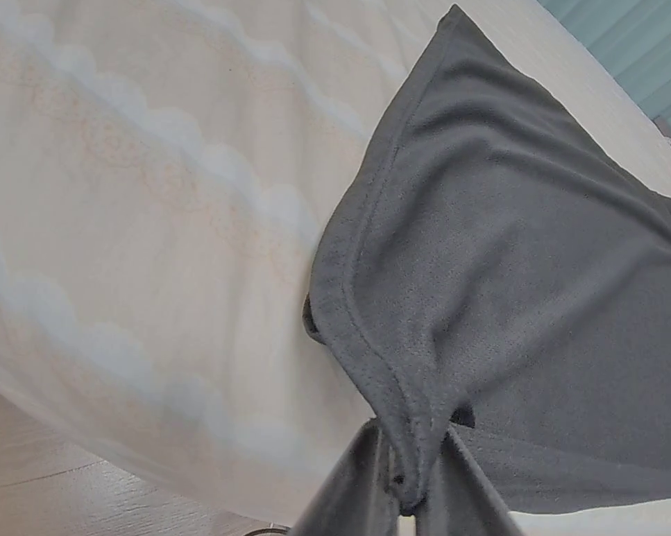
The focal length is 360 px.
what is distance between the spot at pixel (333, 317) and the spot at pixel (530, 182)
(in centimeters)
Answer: I get 19.3 centimeters.
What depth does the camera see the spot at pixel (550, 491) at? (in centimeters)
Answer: I'd say 13.2 centimeters.
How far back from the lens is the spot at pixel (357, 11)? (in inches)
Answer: It's 9.4 inches away.
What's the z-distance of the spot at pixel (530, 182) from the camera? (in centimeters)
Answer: Close to 23.1 centimeters.
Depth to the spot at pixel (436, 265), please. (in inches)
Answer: That's 6.2 inches.
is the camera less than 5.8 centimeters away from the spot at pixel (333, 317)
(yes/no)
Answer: No
